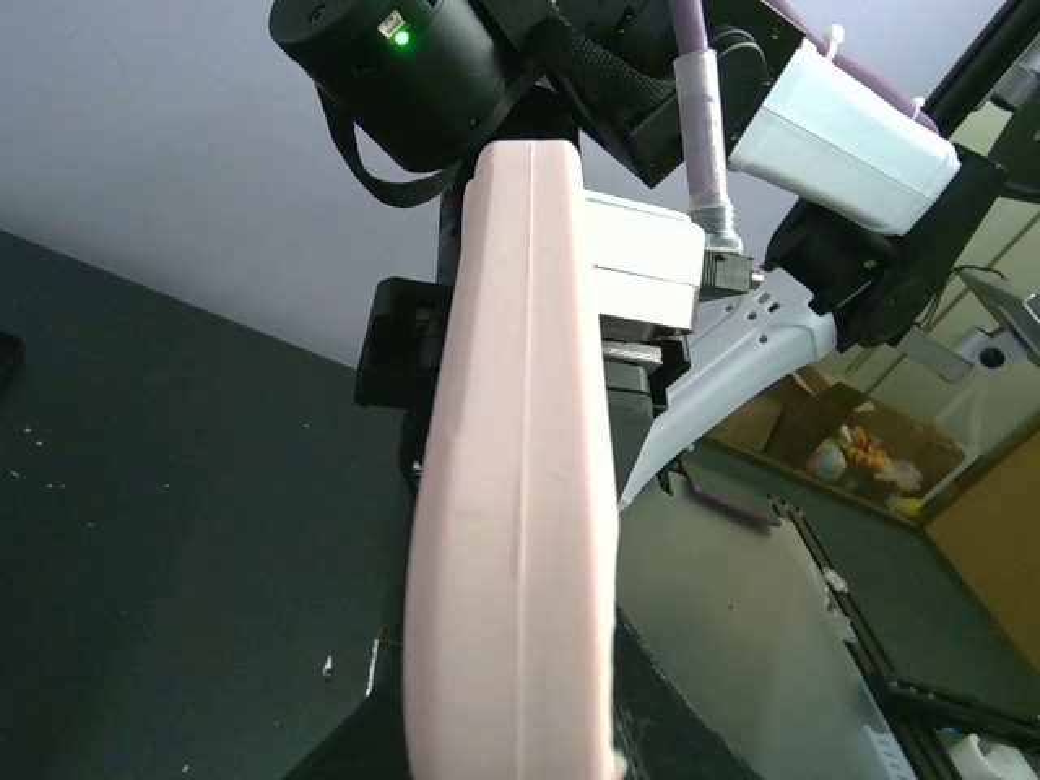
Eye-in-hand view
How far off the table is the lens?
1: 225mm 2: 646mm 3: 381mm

3

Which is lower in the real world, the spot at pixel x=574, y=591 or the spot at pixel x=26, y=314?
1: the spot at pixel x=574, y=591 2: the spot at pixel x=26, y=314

2

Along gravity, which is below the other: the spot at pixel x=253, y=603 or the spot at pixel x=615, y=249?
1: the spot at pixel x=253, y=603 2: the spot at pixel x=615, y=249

1

